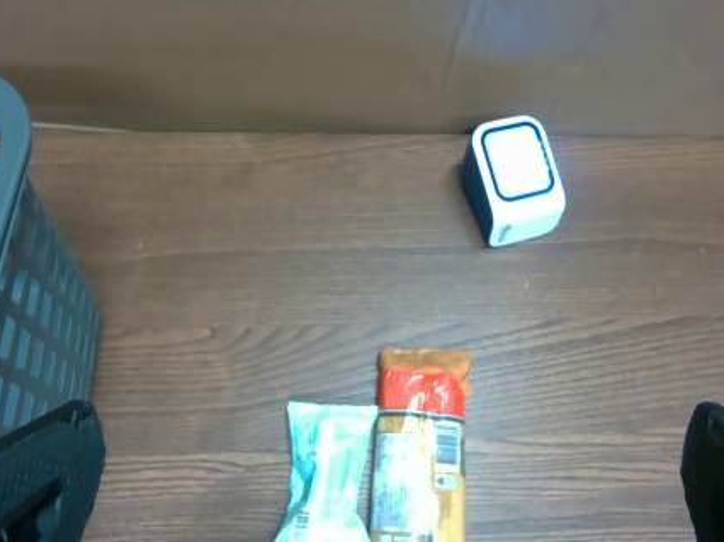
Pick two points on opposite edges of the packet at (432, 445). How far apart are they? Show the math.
Actual size: about 8.1 cm
Endpoints: (376, 444), (463, 447)
Apparent size = sqrt((463 - 376)^2 + (447 - 444)^2) = 87 px
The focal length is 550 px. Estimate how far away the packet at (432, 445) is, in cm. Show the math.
Depth = focal length * actual size / apparent size = 550 * 8.1 / 87 = 51.2 cm
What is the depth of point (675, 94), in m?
0.682
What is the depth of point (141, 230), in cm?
61.5
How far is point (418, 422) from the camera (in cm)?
51.3
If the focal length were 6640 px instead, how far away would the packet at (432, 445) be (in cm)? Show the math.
Depth = focal length * actual size / apparent size = 6640 * 8.1 / 87 = 618.2 cm
